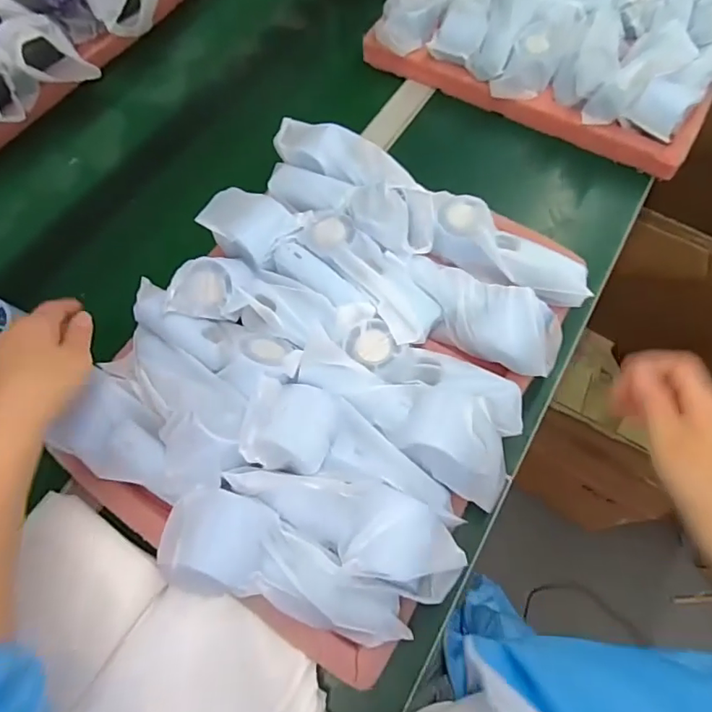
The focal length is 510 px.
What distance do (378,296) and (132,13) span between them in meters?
0.55

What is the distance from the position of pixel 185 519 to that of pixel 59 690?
0.445ft

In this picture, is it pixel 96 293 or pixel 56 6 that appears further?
pixel 56 6

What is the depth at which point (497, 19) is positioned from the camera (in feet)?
1.95

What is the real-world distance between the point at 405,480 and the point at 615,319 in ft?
2.77

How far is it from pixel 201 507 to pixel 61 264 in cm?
35.0

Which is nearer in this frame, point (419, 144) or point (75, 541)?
point (75, 541)

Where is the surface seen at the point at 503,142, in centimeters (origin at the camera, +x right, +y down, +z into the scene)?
(20.1, -29.1, 66.4)

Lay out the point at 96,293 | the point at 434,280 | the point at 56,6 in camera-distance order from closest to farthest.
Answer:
1. the point at 434,280
2. the point at 96,293
3. the point at 56,6

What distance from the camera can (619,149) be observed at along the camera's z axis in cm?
57.7

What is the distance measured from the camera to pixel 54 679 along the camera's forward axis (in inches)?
14.87

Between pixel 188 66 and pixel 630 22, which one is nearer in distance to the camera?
pixel 630 22

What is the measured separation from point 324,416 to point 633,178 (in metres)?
0.48

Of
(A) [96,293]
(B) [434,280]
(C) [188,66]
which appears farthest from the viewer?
(C) [188,66]

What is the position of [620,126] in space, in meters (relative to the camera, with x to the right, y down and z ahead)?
(0.309, -0.268, 0.564)

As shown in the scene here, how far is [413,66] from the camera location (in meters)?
0.64

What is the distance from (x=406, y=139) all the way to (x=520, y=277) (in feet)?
1.10

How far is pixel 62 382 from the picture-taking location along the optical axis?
1.210 feet

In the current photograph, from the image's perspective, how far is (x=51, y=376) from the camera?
365 mm

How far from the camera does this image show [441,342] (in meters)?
0.47

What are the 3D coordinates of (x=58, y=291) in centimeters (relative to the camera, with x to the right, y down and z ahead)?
(-31.9, -7.1, 56.2)

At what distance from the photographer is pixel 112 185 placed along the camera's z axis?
59.7 centimetres

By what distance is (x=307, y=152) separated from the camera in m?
0.53
